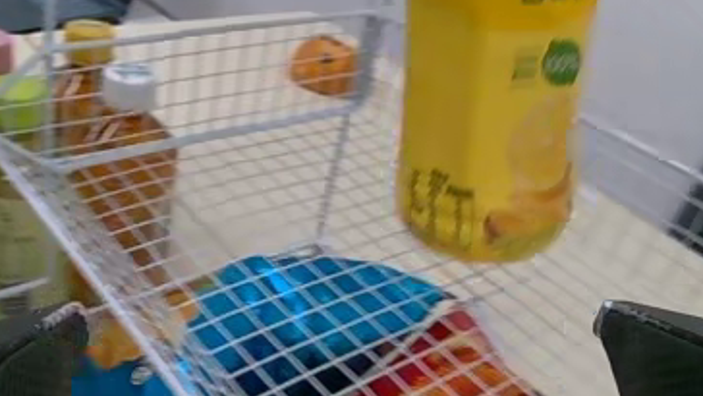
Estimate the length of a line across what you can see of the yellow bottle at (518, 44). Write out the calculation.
Actual span ≈ 5.6 cm
Edge pixels: (405, 39), (585, 47)
Apparent span = √((585 − 405)² + (47 − 39)²) = 180 px
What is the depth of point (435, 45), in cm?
24.1
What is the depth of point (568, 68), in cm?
23.3
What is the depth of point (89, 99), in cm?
40.4
